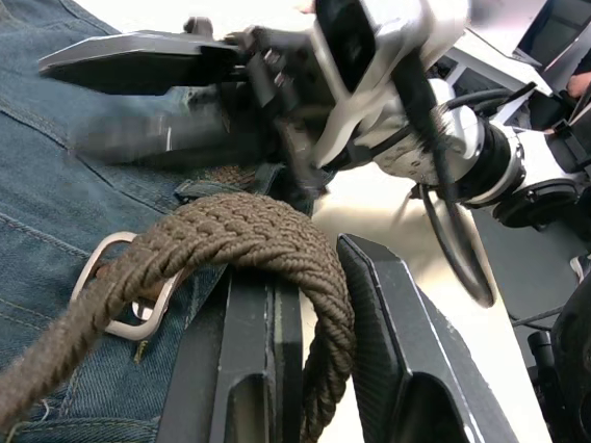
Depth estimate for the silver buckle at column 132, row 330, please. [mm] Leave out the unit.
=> 170
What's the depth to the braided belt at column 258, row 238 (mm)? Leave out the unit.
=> 70
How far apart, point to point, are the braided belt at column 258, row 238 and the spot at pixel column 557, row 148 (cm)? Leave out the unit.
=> 33.5
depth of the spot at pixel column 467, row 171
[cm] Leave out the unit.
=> 29.7
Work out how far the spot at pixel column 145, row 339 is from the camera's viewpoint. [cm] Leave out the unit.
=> 17.3
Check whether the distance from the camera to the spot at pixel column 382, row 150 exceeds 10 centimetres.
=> yes
